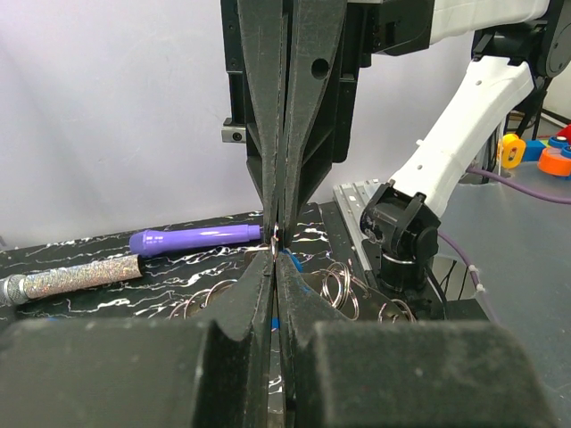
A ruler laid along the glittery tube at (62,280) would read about 18.8 cm.
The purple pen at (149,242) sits 61.4 cm from the camera.
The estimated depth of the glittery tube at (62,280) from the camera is 56.9 cm.
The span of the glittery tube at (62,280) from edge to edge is 3.8 cm.
